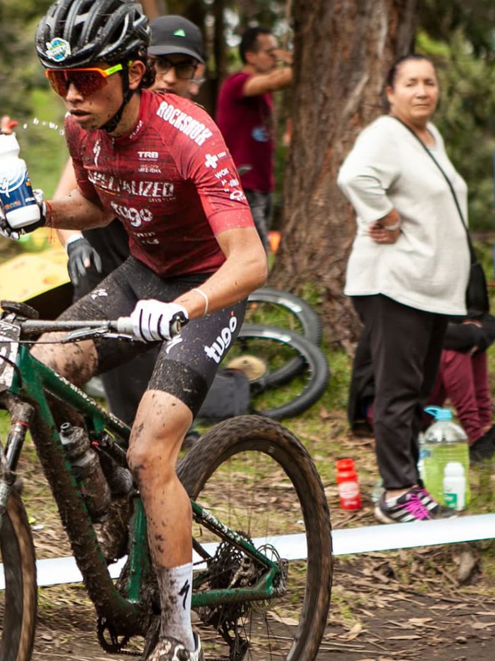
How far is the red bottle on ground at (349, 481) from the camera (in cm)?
1246.1
